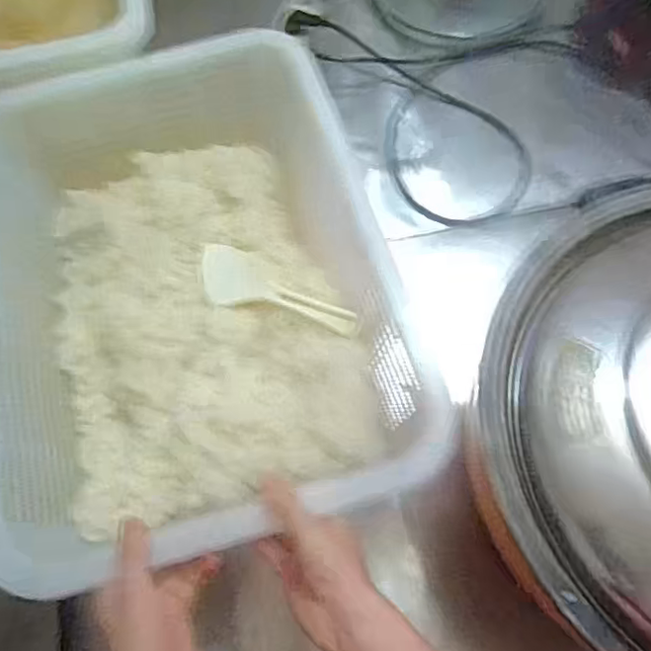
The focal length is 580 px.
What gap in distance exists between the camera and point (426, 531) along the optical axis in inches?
26.75

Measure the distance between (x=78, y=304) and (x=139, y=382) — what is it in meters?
0.138

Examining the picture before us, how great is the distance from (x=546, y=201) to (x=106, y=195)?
1.906ft

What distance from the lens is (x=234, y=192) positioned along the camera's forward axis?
2.438ft

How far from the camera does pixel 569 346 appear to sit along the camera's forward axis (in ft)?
1.493

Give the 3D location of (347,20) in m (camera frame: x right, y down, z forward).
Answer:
(0.033, -0.492, 0.935)

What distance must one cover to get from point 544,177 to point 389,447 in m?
0.467

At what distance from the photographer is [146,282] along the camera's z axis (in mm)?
680

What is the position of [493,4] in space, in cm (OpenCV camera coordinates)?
(25.5, -49.1, 90.1)

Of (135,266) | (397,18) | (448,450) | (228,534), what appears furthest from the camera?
(397,18)

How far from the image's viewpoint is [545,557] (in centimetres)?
42.1

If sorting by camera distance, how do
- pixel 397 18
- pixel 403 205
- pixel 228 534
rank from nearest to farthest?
pixel 228 534 < pixel 403 205 < pixel 397 18

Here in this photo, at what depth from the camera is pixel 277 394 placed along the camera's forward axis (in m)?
0.598

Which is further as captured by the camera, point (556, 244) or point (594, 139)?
point (594, 139)

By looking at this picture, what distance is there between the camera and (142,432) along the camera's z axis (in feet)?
1.979

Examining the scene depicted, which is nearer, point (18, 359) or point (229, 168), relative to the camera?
point (18, 359)

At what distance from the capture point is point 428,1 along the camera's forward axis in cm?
92.0

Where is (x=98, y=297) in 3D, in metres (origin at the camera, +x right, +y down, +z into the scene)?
(-0.270, -0.033, 0.674)

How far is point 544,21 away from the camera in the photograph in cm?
89.0

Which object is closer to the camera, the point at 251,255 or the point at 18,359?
the point at 18,359

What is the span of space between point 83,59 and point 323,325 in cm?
44.9

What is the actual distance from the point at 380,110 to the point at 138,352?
491 millimetres

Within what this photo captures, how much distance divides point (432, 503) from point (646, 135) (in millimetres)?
587
